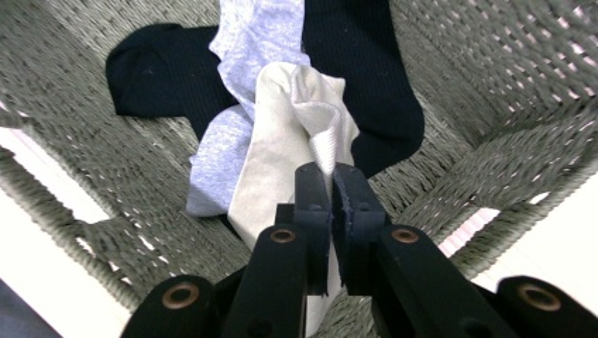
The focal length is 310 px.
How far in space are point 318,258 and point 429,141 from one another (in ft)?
0.663

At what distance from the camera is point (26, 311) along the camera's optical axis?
0.906ft

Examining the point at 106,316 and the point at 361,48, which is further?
the point at 106,316

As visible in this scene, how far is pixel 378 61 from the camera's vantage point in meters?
0.241

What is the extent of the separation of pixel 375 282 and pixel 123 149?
250 mm

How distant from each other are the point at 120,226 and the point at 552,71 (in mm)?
271

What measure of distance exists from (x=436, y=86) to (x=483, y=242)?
0.144m

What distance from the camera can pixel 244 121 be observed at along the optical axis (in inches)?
8.83

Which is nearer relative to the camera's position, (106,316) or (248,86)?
(248,86)

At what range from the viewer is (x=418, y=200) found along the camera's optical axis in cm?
24.9

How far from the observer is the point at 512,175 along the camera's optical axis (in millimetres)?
175

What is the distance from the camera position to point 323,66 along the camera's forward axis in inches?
9.48

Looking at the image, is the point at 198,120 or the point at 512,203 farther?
the point at 198,120

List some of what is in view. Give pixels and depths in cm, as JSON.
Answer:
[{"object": "cream sock", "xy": [282, 157], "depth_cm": 21.8}, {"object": "grey sock", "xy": [243, 42], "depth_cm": 21.6}, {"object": "black sock", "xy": [151, 64], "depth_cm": 24.2}]

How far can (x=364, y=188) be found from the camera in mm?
94

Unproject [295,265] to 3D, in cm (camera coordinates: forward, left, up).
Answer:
(6.4, 0.1, -2.0)

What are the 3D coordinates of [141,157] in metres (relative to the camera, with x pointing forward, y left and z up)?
(0.258, 0.132, 0.010)

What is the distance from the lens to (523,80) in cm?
20.0
